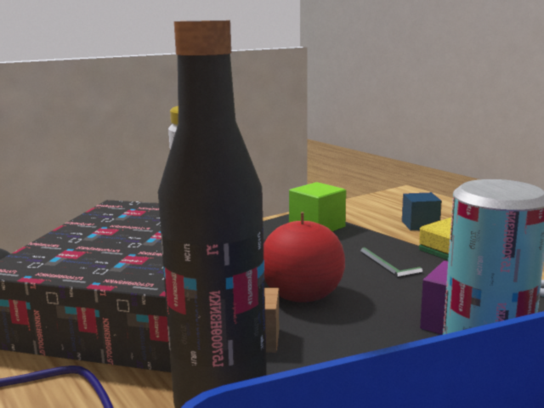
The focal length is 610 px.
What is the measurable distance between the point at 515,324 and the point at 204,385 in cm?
17.5

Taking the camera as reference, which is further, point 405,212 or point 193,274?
point 405,212

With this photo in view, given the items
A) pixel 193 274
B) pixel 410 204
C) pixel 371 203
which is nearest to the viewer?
pixel 193 274

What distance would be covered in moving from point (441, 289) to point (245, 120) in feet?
1.959

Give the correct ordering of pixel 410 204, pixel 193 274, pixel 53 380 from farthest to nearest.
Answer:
pixel 410 204 → pixel 53 380 → pixel 193 274

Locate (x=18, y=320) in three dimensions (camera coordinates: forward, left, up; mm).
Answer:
(437, 182, -84)

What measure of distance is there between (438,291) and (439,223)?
0.615ft

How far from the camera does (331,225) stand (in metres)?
0.681

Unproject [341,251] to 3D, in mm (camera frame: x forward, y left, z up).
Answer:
(503, -57, -39)

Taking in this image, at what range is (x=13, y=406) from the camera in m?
0.385

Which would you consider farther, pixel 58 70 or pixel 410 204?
pixel 58 70

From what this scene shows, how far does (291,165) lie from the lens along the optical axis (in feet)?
3.480

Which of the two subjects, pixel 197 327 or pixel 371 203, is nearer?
pixel 197 327

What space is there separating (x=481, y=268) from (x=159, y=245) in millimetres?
256

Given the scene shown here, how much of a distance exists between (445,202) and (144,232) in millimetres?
427

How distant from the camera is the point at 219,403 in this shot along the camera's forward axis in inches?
9.95

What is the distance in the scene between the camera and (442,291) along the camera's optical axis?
44.9 cm

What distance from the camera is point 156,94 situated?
0.892 metres

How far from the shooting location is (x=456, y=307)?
362 millimetres

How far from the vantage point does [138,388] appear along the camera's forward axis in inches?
15.81

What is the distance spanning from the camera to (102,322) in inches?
16.48

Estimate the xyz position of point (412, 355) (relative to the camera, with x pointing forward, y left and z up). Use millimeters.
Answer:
(285, -66, -71)

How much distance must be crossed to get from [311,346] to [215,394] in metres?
0.205
